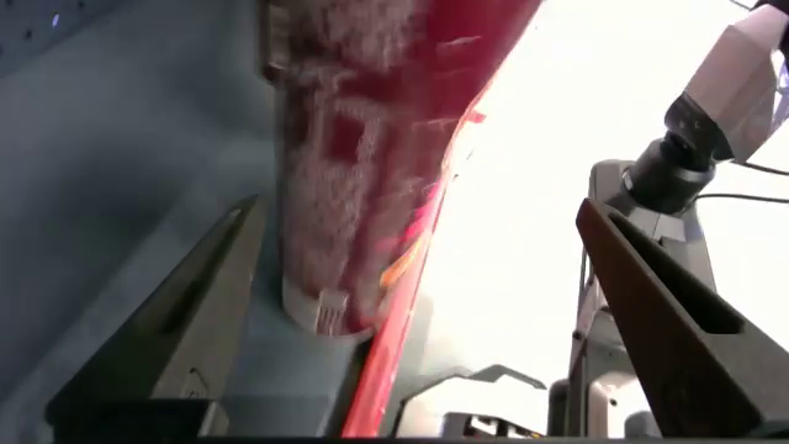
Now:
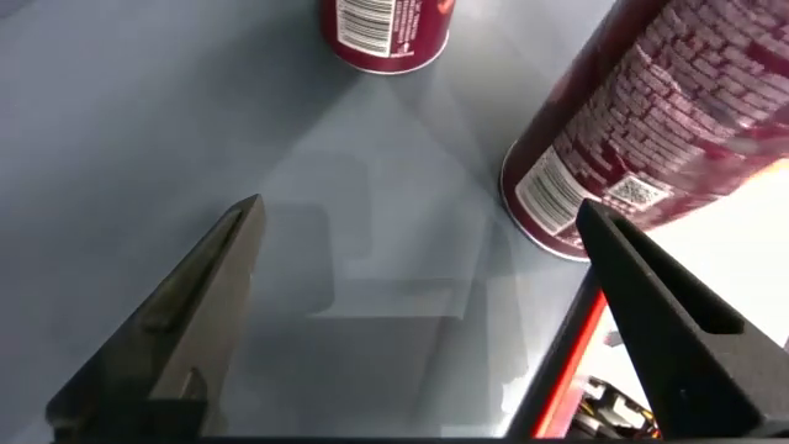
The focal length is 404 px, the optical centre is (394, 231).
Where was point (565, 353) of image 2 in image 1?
[341, 414]
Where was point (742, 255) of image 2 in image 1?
[470, 302]
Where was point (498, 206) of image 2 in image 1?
[278, 310]
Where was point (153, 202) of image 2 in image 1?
out of view
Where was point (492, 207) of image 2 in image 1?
[273, 312]
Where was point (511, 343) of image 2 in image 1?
[295, 419]
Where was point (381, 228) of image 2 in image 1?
hidden
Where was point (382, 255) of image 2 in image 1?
hidden
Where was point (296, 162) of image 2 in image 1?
[95, 311]
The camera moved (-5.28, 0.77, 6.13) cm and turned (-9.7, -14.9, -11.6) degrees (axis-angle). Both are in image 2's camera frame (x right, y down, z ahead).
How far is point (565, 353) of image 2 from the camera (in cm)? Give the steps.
In image 1: (341, 414)
Lens distortion: small
Corrected for the turn = (341, 414) rotated by (9.7, 14.9, 11.6) degrees = (419, 333)
Parallax in x = 419 − 565 = -146 px
Pixels from centre = 419 − 394 = 25 px
Depth = (focal length × move right − pixels from centre × move ahead) / parallax = (404 × (-5.28) − 25 × 6.13) / (-146) = (-2133.12 − 153.25) / (-146) = -2286.37 / (-146) = 15.7 cm
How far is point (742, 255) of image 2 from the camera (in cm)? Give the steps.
In image 1: (470, 302)
Lens distortion: small
Corrected for the turn = (470, 302) rotated by (9.7, 14.9, 11.6) degrees = (573, 262)
Parallax in x = 573 − 742 = -169 px
Pixels from centre = 573 − 394 = 179 px
Depth = (focal length × move right − pixels from centre × move ahead) / parallax = (404 × (-5.28) − 179 × 6.13) / (-169) = (-2133.12 − 1097.27) / (-169) = -3230.39 / (-169) = 19.1 cm
